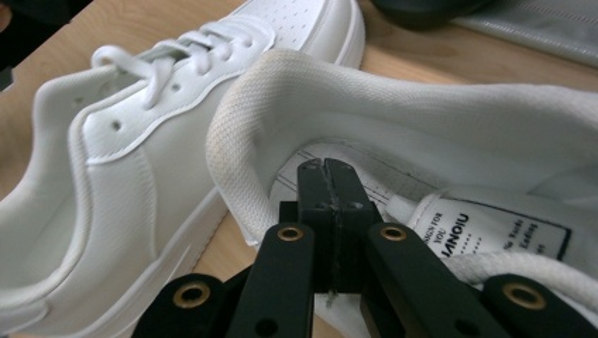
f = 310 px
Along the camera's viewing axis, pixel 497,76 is 0.187 metres out.
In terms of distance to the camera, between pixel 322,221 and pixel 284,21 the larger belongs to pixel 284,21.
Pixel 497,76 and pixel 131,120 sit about 0.203 metres from each other.
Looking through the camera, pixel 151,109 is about 0.130 metres away.
